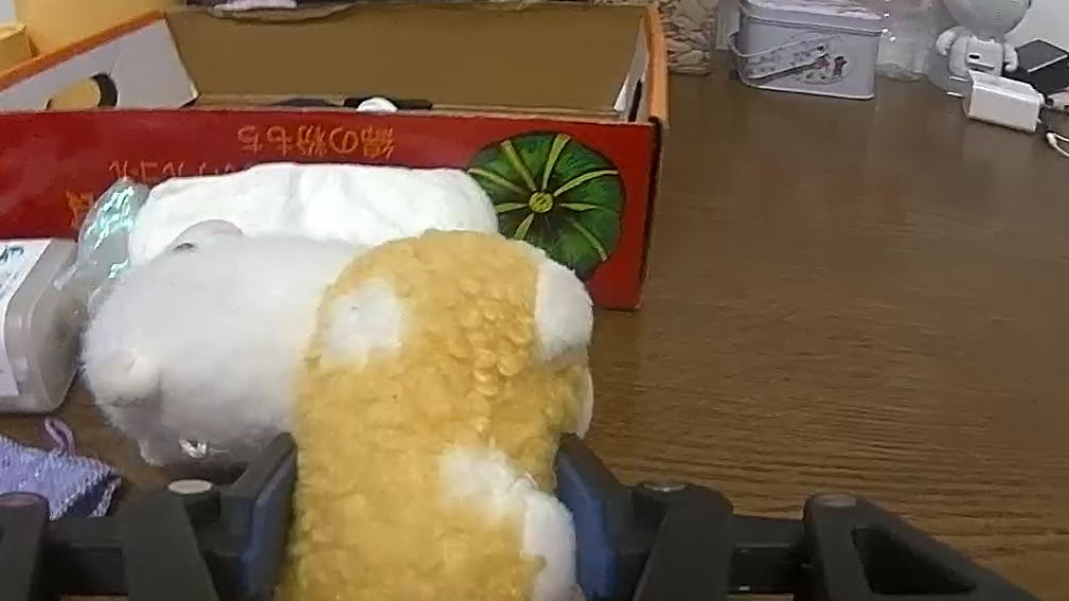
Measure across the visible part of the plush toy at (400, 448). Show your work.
Actual span ~ 4.1 cm
Endpoints: (299, 445), (554, 454)
Span in the image = sqrt((554 - 299)**2 + (454 - 445)**2) = 255 px
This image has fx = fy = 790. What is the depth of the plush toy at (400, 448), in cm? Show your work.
Depth = focal length * actual span / span in the image = 790 * 4.1 / 255 = 12.7 cm
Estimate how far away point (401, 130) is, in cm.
26.0
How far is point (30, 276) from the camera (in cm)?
22.9
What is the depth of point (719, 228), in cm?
33.2
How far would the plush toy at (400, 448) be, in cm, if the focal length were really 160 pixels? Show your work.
Depth = focal length * actual span / span in the image = 160 * 4.1 / 255 = 2.6 cm
